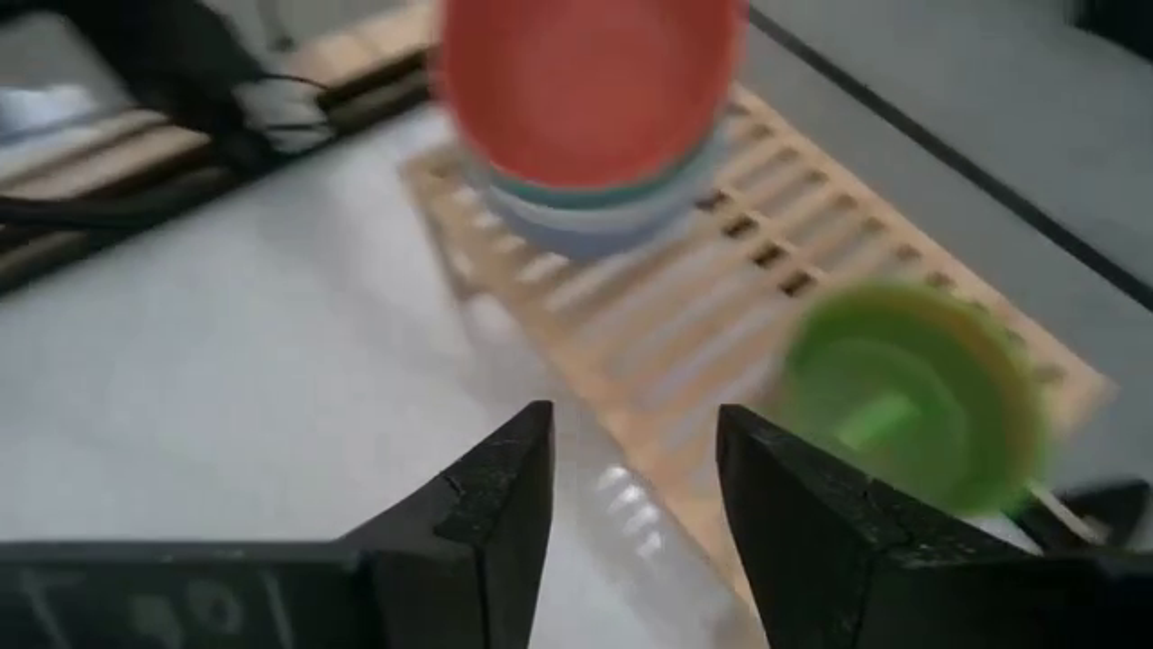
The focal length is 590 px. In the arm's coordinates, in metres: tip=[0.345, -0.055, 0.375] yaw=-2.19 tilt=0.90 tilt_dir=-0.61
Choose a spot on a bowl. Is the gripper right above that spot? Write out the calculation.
Bowl: pixel (582, 82)
Going straight down, the gripper lands at: (602, 612)
Error right in the picture ≈ -0.011 m
Error up in the picture ≈ 0.233 m
Picture right, in the arm's axes = (cos(yaw), sin(yaw)) = (cos(-2.19), sin(-2.19)) = (-0.580, -0.814)
Picture up, in the arm's axes = (-sin(yaw), cos(yaw)) = (0.814, -0.580)
Move = error right × picture right + error up × picture up = -0.011 × (-0.580, -0.814) + 0.233 × (0.814, -0.580) = (0.196, -0.126) m
Goal = tip + move = (0.345, -0.055) + (0.196, -0.126) = (0.541, -0.181) m
Length of the move = √(0.196² + (-0.126)²) = 0.233 m
Lined up (within 0.02 m)? 0.233 ≥ 0.02, so no
